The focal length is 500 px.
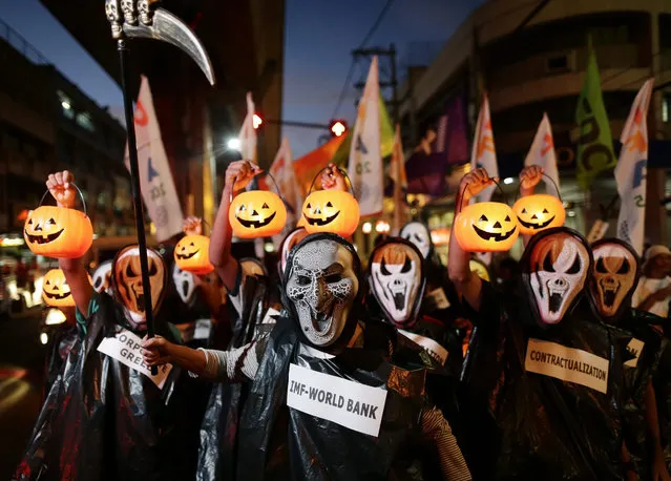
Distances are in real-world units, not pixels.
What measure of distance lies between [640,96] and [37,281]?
18.1 metres

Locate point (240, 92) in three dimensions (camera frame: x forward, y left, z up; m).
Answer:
(16.97, 3.19, 4.98)

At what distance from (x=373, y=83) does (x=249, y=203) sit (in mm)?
4609

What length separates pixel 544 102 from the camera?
1967 centimetres

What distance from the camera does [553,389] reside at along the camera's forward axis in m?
2.79

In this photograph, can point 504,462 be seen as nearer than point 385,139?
Yes

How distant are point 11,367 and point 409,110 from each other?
2606 cm

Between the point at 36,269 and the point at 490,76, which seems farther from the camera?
the point at 490,76

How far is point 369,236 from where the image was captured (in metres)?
22.4

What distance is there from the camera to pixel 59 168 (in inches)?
1249

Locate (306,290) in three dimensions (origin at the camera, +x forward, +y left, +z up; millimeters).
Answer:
(1962, 115, -195)

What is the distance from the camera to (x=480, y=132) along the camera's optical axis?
7.80 meters

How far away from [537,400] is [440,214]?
21847 mm

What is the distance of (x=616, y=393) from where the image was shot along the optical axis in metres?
2.90

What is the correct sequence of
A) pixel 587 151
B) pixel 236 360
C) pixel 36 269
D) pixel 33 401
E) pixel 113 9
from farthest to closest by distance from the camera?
pixel 36 269 > pixel 587 151 > pixel 33 401 > pixel 236 360 > pixel 113 9

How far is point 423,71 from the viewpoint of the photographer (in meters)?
31.7

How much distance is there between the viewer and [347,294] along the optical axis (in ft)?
6.45

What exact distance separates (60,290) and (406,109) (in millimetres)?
29798

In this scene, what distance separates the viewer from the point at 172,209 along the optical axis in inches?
234

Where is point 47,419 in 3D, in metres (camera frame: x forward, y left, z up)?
(2.85, 1.63, -1.02)

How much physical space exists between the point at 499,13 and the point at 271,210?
1979 cm

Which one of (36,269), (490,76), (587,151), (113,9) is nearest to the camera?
(113,9)
